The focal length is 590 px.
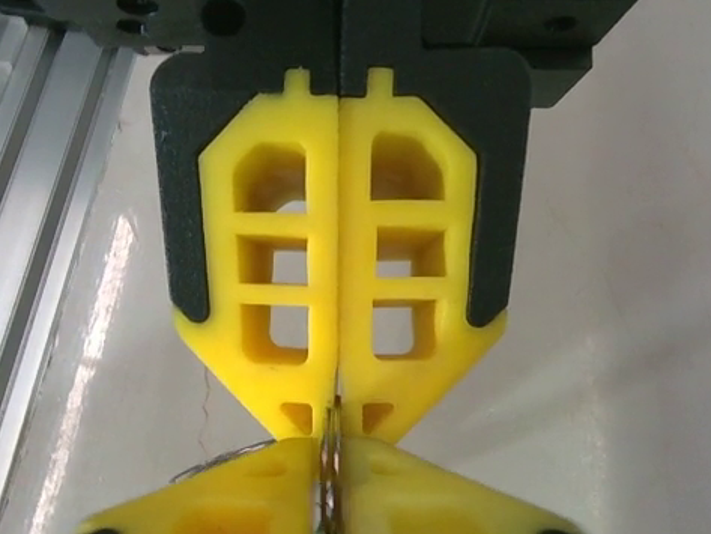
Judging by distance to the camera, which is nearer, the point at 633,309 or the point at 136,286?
the point at 136,286

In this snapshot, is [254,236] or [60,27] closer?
[254,236]

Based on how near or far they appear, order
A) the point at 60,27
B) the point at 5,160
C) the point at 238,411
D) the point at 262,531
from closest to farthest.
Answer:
the point at 262,531, the point at 238,411, the point at 5,160, the point at 60,27

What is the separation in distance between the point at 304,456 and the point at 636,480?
0.741 feet

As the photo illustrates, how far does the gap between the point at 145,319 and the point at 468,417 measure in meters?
0.146

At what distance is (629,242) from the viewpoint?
0.300 metres

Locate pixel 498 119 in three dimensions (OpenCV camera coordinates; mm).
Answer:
(20, -21, 83)

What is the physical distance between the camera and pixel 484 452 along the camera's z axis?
0.254m

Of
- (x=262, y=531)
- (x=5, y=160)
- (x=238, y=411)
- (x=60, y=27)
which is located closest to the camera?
(x=262, y=531)

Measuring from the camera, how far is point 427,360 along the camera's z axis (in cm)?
9.3

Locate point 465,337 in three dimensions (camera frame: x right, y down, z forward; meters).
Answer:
(0.017, 0.011, 0.092)

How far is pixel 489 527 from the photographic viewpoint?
0.218 ft

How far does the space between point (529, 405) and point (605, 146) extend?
14.7cm

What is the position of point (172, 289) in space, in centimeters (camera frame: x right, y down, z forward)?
(-2.8, 0.3, 8.9)

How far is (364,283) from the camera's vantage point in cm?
9.0

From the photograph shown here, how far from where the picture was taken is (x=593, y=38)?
0.369ft

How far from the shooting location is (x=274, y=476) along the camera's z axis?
3.04 inches

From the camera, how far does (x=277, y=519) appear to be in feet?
0.223

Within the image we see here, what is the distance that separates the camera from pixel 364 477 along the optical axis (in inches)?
3.03

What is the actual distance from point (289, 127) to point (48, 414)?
0.207m

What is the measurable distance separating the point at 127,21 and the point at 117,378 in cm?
18.2

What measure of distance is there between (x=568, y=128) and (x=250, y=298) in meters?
0.277
